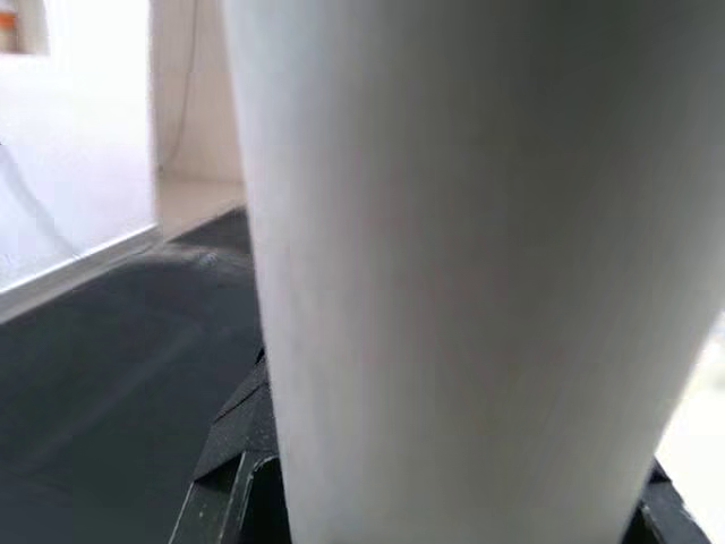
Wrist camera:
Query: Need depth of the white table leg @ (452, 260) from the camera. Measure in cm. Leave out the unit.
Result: 4.4
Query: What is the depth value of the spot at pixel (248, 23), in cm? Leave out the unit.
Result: 4.6
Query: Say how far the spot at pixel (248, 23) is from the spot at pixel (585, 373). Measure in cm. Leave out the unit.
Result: 5.0
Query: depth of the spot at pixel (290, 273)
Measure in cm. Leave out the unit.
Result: 5.3
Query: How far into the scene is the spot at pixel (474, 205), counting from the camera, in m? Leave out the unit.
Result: 0.042
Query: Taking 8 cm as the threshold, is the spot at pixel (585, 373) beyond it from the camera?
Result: No
